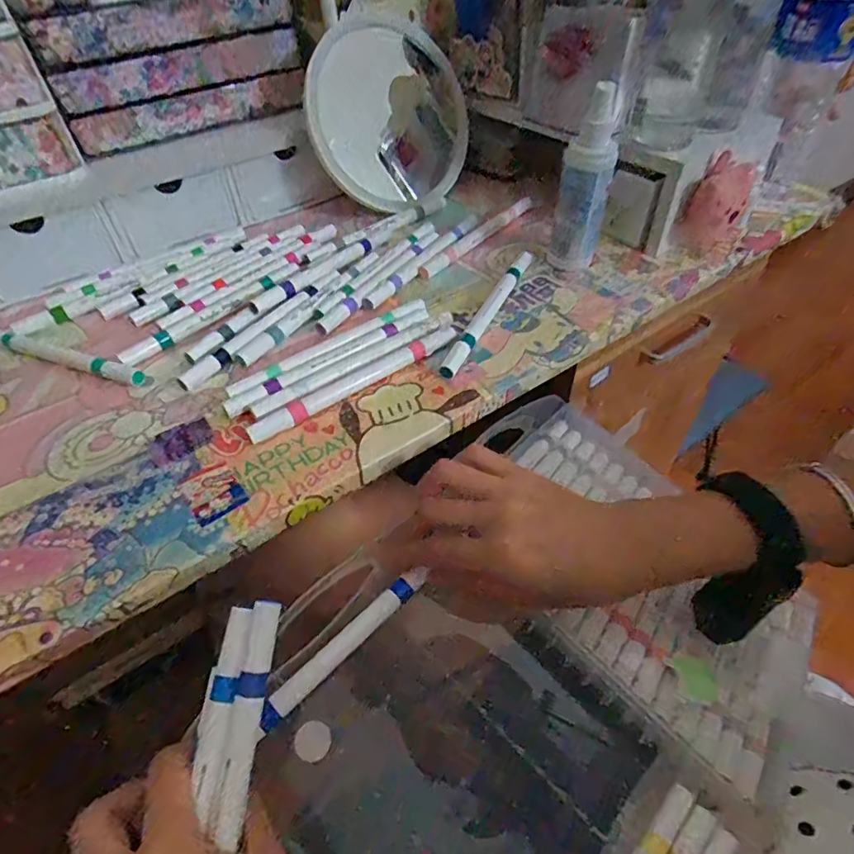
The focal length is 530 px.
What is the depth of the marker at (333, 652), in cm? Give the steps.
Edge pixels: (260, 724), (427, 570)
Actual size across the line of sight ≈ 13.1 cm
Apparent size = √((427 - 260)² + (724 - 570)²) = 227 px
Distance = focal length × actual size / apparent size = 530 × 13.1 / 227 = 30.6 cm
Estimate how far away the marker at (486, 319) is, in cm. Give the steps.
Edge pixels: (527, 251), (443, 377)
Actual size across the line of sight ≈ 11.7 cm
Apparent size = √((527 - 443)² + (377 - 251)²) = 151 px
Distance = focal length × actual size / apparent size = 530 × 11.7 / 151 = 41.1 cm
